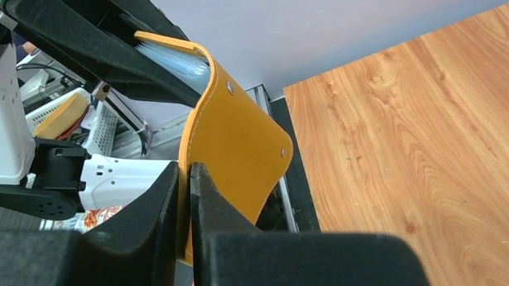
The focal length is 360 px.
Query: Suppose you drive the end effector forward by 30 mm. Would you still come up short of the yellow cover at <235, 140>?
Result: no
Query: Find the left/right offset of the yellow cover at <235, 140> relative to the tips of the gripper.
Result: 2.1 cm to the right
